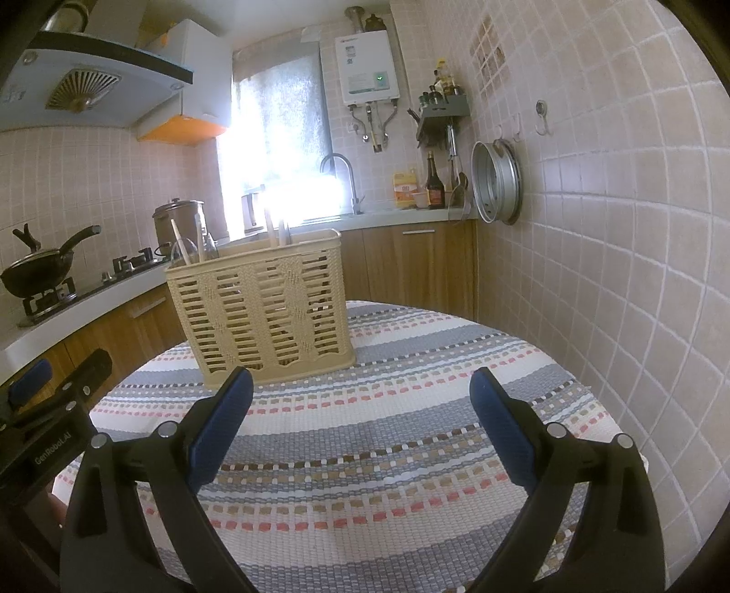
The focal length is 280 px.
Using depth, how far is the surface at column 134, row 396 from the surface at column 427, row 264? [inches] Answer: Approximately 47.3 in
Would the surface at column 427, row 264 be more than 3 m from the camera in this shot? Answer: No
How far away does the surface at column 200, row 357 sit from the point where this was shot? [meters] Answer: Approximately 0.270 m
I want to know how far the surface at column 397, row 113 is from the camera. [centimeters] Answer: Approximately 149.0 cm
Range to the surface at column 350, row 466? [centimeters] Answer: Approximately 18.6 cm
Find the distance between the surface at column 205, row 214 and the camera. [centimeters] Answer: Approximately 159.3 cm
